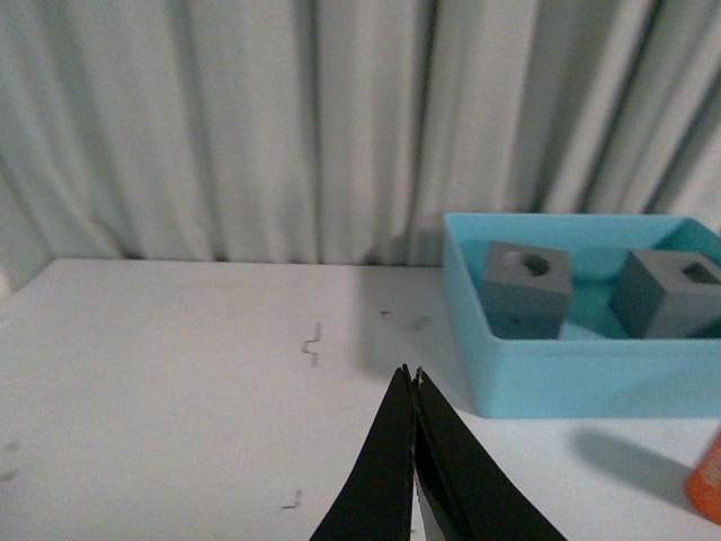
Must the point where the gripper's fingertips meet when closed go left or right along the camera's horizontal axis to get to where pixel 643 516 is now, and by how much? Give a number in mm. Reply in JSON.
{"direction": "right", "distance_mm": 210}

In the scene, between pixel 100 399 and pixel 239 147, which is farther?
pixel 239 147

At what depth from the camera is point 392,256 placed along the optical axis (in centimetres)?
63.1

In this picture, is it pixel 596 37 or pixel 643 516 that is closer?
pixel 643 516

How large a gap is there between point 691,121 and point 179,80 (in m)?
0.585

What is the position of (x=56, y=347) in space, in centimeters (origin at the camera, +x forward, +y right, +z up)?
(49.3, -33.5, -7.8)

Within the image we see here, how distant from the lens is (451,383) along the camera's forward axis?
1.493 feet

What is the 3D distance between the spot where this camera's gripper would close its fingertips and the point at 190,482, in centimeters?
33.4

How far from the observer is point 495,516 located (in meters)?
0.061

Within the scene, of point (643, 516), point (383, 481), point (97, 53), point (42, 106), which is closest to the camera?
point (383, 481)

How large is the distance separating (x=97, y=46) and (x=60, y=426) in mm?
375

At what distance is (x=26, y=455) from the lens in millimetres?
382

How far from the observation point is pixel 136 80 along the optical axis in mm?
475

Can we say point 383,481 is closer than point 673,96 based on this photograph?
Yes

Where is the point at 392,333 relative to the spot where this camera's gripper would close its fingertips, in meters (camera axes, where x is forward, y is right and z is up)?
(0.416, 0.028, -0.043)

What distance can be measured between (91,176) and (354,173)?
0.331 m

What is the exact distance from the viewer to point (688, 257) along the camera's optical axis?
511mm

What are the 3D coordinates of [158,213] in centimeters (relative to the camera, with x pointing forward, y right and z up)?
(58.1, -26.2, 8.2)

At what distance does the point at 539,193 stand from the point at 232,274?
0.419 m

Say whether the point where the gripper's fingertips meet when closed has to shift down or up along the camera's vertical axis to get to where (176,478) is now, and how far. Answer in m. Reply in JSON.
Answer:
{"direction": "down", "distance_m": 0.144}

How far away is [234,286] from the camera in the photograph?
23.23 inches

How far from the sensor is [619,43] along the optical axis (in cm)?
46.2

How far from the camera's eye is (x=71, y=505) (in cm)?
34.6

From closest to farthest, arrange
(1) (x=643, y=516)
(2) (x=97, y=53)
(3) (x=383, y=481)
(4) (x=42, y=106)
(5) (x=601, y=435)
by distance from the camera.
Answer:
(3) (x=383, y=481) → (1) (x=643, y=516) → (5) (x=601, y=435) → (2) (x=97, y=53) → (4) (x=42, y=106)

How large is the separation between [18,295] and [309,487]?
46.8 centimetres

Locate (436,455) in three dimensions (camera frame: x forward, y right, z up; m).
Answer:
(0.073, 0.012, -0.029)
